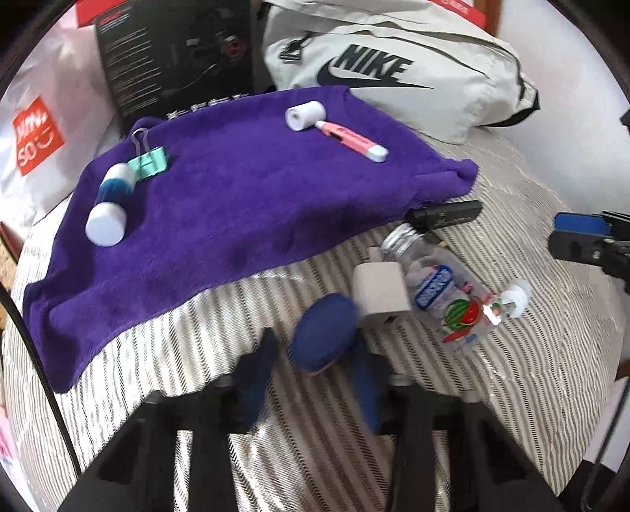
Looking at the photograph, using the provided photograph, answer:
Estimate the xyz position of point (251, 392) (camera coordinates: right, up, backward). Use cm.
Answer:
(-2.0, -4.1, -7.3)

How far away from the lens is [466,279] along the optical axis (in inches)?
4.23

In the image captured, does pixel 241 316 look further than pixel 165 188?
No

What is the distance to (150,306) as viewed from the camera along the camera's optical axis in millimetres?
119

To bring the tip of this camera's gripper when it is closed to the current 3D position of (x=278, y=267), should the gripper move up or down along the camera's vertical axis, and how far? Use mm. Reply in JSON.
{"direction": "up", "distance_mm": 38}

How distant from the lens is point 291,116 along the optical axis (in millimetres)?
222

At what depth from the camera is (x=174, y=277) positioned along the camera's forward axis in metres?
0.114

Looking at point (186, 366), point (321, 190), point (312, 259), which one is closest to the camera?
point (186, 366)

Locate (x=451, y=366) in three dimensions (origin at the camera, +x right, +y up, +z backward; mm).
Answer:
(83, -55, -118)

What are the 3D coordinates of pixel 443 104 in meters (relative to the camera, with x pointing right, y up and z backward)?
(0.161, 0.206, -0.208)

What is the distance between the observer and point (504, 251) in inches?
6.47

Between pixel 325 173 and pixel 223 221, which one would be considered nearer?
pixel 223 221

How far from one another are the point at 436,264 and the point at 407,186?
0.184ft

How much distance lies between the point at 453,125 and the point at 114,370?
16.48 inches

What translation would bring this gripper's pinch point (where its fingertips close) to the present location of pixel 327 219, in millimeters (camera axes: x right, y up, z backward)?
(9, 64, -1)

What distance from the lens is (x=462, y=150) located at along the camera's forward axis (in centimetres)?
25.1

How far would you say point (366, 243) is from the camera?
161mm

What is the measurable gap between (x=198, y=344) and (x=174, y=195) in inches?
5.17

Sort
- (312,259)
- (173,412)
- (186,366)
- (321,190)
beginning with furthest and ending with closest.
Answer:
(321,190) > (312,259) > (186,366) > (173,412)

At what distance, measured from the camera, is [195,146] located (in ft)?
0.713

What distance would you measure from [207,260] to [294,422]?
0.308ft

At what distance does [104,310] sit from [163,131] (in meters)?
0.212

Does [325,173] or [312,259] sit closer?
[312,259]

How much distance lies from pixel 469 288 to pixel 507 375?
78 millimetres

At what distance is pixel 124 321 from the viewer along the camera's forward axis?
0.116m

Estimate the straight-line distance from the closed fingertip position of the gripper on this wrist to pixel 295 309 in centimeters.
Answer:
1.8

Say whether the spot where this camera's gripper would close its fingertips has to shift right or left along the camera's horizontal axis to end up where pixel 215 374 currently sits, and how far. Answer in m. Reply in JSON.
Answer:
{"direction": "left", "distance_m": 0.051}
